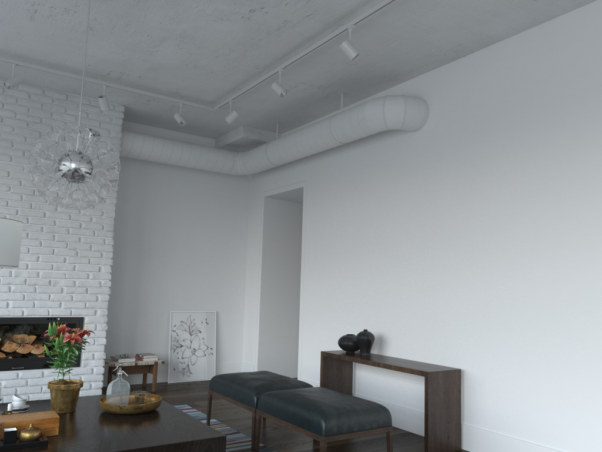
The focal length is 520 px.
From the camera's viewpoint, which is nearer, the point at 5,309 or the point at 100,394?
the point at 5,309

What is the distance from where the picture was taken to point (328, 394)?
12.1 ft

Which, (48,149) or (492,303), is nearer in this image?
(48,149)

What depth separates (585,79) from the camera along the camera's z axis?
357cm

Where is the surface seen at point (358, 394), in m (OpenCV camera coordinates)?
(0.57, 1.67, 5.16)

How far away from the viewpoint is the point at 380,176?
5198 millimetres

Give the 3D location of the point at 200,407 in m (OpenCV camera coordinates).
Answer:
(-1.01, 1.82, 5.22)

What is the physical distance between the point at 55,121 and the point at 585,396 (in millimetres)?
5395

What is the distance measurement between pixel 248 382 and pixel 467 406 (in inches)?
68.2

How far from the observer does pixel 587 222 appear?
3.47 meters

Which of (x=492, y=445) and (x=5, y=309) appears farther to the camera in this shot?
(x=5, y=309)

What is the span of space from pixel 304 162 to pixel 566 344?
3.70 meters

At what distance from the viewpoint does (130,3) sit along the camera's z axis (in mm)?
3790

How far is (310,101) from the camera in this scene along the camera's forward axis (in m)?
5.64

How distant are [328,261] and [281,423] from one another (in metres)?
2.45

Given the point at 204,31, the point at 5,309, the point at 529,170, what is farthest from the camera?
the point at 5,309

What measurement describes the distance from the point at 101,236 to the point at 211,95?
1939 mm

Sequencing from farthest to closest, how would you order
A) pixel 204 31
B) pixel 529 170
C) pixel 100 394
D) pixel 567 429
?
pixel 100 394 → pixel 204 31 → pixel 529 170 → pixel 567 429

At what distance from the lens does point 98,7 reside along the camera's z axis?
3.85 meters

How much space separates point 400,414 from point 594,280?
2.10m

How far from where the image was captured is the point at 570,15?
3704 mm

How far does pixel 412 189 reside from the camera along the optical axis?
4.82 metres

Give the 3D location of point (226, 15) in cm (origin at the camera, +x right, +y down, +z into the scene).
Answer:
(-56, -158, 390)
